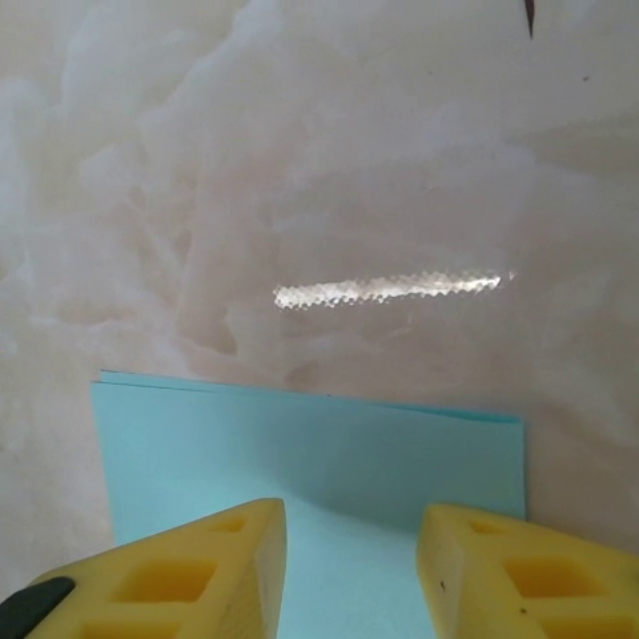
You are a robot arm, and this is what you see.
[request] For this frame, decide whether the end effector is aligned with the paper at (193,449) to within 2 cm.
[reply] No.
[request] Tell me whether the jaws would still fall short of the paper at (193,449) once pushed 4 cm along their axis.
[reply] No.
